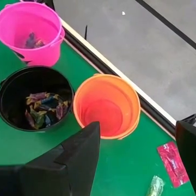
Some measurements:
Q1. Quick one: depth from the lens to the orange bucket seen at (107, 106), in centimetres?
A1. 50.3 cm

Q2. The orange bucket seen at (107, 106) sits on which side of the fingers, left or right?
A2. Left

